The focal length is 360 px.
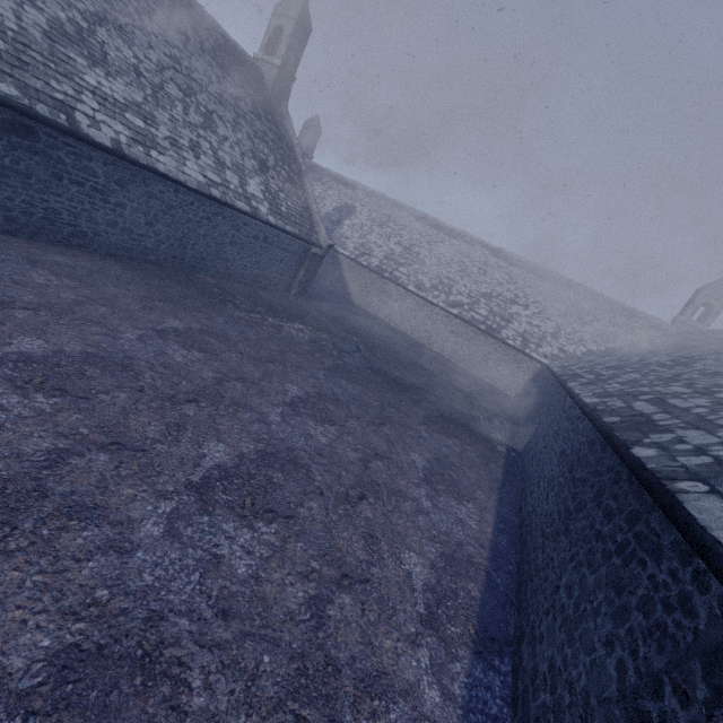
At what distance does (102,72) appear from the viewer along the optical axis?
31.6 ft

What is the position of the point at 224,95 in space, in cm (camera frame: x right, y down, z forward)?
(-550, -1065, 1448)

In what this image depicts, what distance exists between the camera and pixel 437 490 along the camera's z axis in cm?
752

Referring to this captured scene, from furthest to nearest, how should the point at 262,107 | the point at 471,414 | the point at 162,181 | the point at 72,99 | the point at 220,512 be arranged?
1. the point at 262,107
2. the point at 471,414
3. the point at 162,181
4. the point at 72,99
5. the point at 220,512

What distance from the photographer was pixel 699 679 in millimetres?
2250

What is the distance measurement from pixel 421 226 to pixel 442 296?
871 cm

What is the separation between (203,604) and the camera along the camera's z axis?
3.39 meters

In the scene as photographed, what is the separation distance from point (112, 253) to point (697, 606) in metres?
13.8

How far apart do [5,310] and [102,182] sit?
17.9ft

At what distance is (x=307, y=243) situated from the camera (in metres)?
18.0

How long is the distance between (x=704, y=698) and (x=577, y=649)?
5.10 ft

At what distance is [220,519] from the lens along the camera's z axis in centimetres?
434

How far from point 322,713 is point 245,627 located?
0.96 m

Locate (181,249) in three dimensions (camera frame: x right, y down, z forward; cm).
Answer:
(-626, -391, 1256)

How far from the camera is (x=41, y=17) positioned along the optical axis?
335 inches

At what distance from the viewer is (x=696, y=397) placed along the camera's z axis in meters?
6.59

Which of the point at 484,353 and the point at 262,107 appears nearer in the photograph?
the point at 262,107

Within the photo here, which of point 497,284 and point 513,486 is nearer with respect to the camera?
point 513,486

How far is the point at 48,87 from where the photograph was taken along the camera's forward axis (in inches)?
323

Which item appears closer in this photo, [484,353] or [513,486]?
[513,486]

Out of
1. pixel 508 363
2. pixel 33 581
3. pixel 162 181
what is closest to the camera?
pixel 33 581

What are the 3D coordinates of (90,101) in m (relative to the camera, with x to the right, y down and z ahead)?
(-6.81, -6.55, 9.09)

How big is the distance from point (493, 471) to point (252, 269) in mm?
12495
